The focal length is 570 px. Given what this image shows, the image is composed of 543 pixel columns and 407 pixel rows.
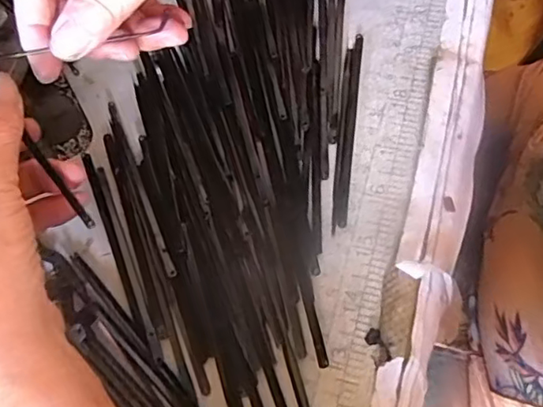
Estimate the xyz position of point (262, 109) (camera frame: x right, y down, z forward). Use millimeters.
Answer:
(-4, -46, 276)

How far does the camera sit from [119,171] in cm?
28.0

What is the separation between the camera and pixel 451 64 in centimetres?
27.5

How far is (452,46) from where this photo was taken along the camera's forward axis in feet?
0.927

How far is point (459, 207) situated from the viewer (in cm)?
25.7

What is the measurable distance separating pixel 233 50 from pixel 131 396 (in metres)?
0.172

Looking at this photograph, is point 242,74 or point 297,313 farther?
point 242,74

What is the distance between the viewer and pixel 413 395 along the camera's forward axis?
0.745 feet

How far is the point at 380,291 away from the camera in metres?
0.248

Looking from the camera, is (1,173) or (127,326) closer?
(1,173)

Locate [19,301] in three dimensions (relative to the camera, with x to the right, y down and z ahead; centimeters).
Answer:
(-7.7, 3.0, 17.6)

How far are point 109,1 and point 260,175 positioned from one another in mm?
98

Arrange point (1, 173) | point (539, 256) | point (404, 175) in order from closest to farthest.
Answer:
point (1, 173)
point (404, 175)
point (539, 256)

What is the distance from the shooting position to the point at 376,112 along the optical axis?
0.276m

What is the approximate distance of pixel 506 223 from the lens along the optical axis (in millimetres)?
351

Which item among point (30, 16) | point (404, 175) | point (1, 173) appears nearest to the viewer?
point (1, 173)

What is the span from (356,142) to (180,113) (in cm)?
8.7

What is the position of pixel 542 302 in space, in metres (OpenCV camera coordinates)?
(0.147, 0.054, 0.311)

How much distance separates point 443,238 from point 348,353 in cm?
6.5

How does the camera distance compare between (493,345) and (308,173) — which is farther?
(493,345)

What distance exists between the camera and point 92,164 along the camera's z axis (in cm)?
28.3

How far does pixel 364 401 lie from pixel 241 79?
0.525ft

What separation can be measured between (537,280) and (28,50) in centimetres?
28.2
